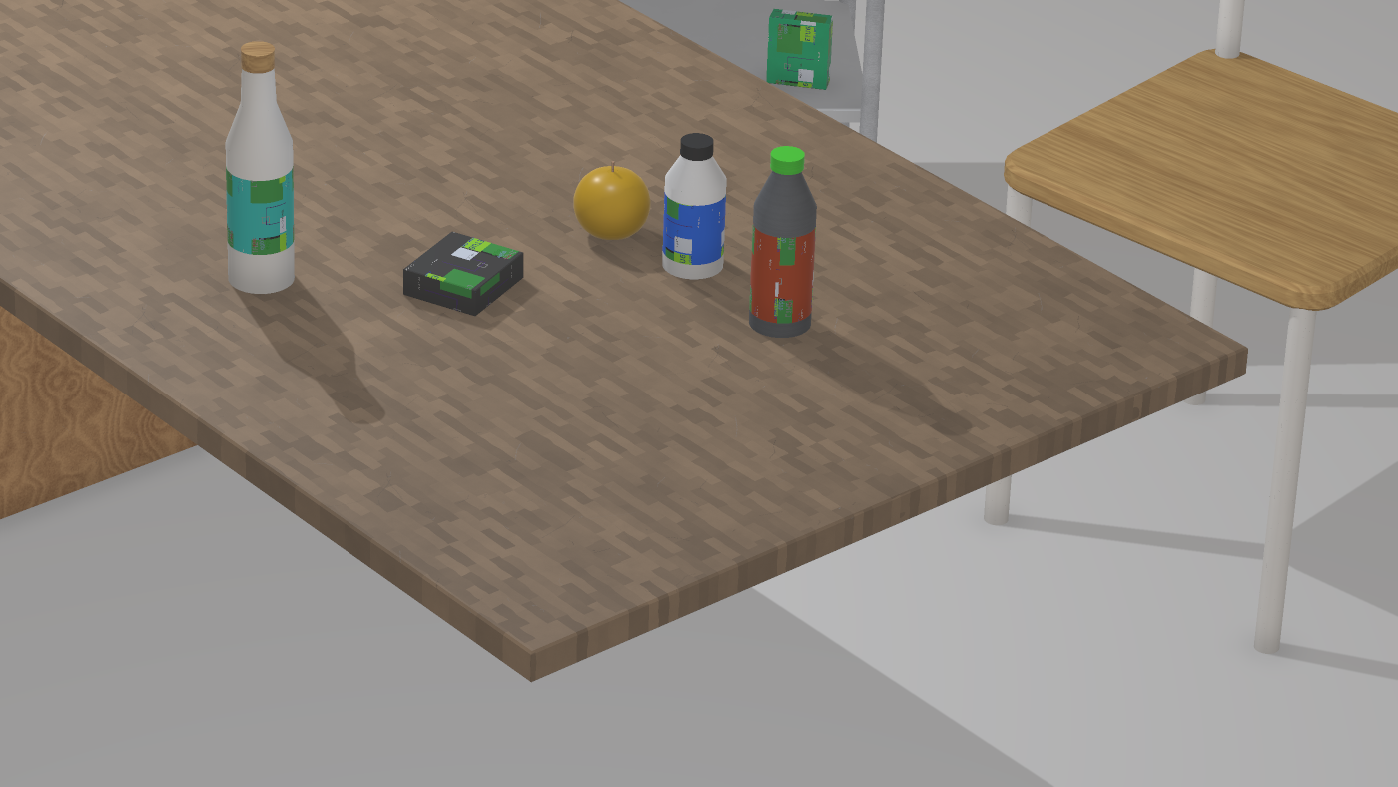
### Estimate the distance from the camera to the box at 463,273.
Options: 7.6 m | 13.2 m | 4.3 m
4.3 m

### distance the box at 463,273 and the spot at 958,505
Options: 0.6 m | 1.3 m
1.3 m

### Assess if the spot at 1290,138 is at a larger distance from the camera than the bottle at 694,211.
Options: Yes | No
Yes

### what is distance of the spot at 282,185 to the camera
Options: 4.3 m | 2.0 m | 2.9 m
4.3 m

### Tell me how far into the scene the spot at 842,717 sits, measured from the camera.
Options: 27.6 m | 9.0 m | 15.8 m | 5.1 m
5.1 m

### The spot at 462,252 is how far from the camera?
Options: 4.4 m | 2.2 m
4.4 m

